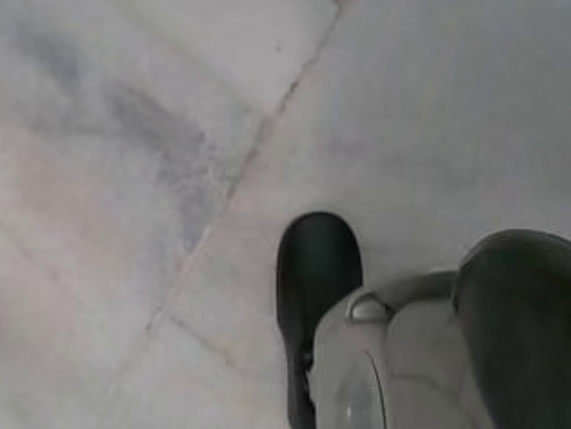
[request] pixel x=353, y=362 vs pixel x=362, y=71, which is further away
[reply] Pixel x=362, y=71
[request] From pixel x=362, y=71, how far is pixel x=202, y=148? A rough figure will do.
[reply] 15 cm
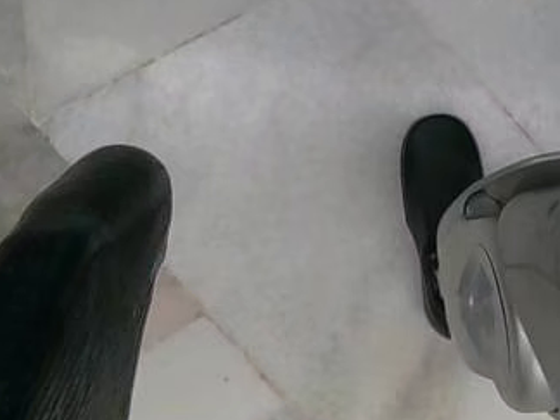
[request] From pixel x=227, y=339, how far is pixel x=337, y=320? A rough figure will do.
[reply] 10 cm
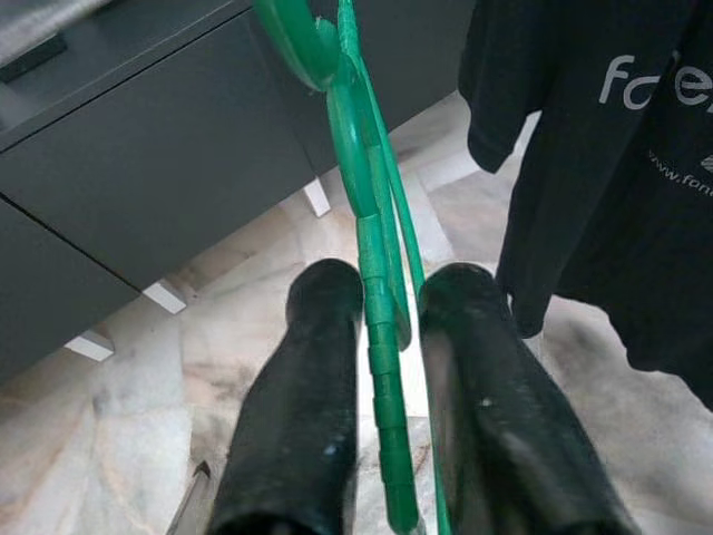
[request] From pixel x=362, y=250, how far is pixel x=93, y=487? A rough figure will do.
[reply] 101 cm
